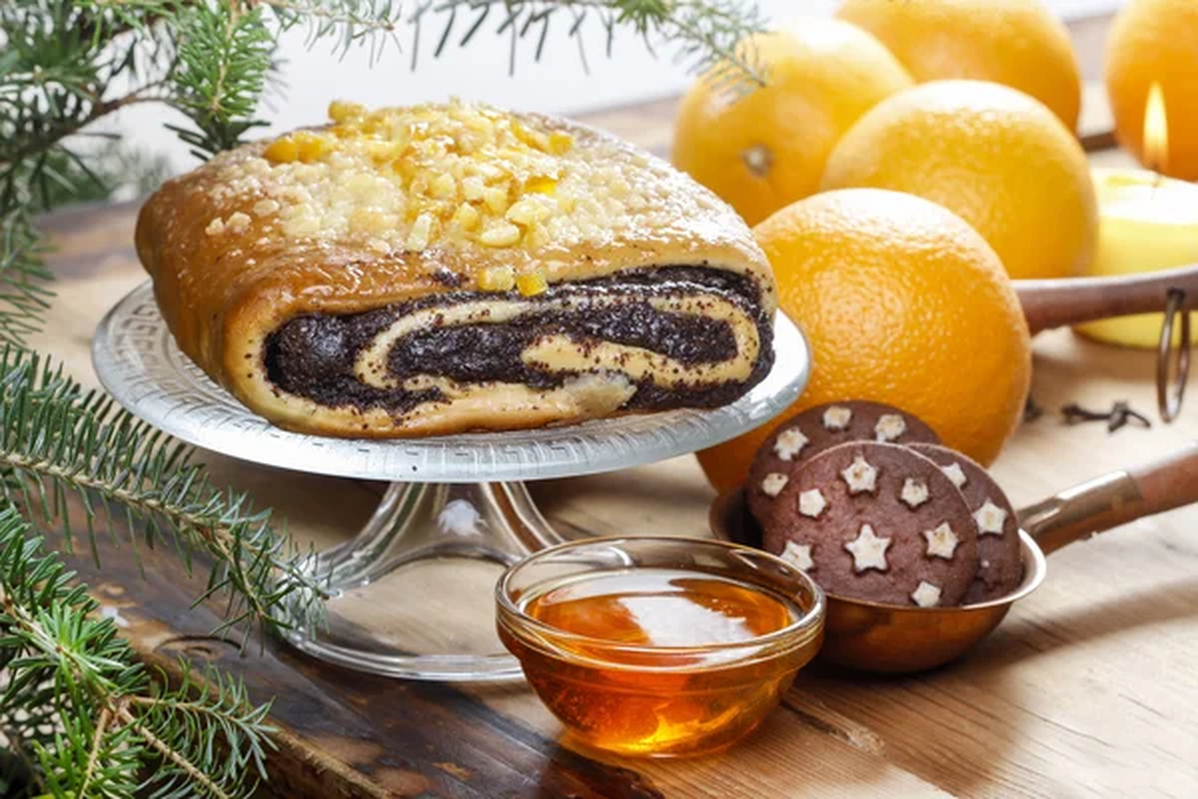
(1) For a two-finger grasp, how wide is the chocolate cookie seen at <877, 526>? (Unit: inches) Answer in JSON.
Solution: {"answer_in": 2.0}
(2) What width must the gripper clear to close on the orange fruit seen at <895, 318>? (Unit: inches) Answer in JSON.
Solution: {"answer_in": 3.4}
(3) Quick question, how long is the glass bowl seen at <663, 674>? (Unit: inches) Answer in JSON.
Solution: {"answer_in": 2.8}
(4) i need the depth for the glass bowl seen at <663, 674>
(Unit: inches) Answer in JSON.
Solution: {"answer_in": 21.2}
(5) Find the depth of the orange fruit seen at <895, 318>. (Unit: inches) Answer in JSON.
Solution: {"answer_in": 25.9}
